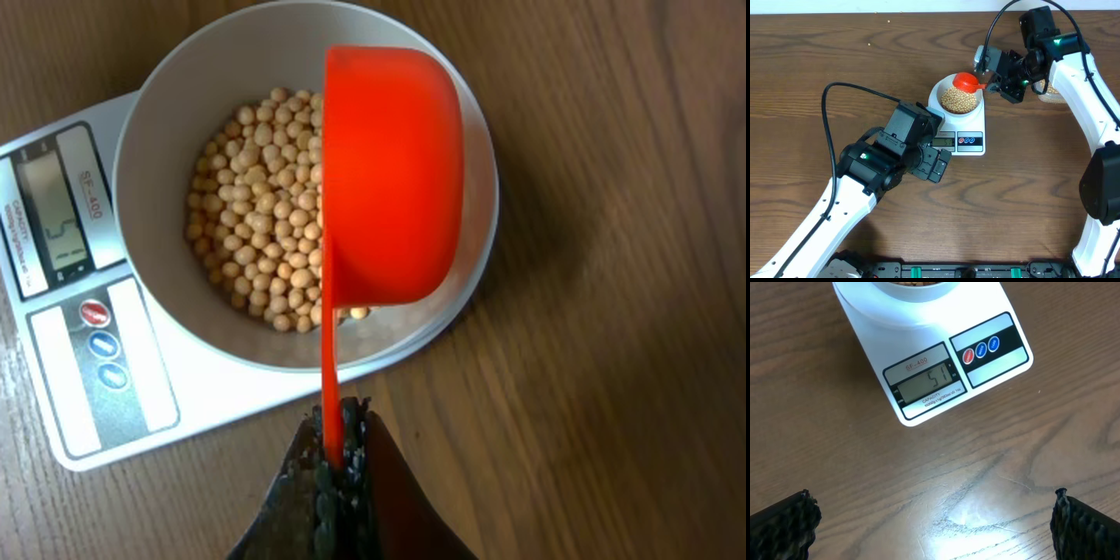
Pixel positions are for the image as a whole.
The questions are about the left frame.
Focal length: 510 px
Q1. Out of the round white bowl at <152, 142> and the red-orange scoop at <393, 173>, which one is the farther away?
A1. round white bowl

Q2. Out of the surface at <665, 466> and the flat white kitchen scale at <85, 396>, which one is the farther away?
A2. surface at <665, 466>

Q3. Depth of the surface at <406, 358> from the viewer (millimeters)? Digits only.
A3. 237

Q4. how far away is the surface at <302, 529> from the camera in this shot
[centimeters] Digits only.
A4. 6.3

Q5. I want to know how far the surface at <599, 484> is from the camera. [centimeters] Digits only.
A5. 23.9

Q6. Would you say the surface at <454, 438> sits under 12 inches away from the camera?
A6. Yes.

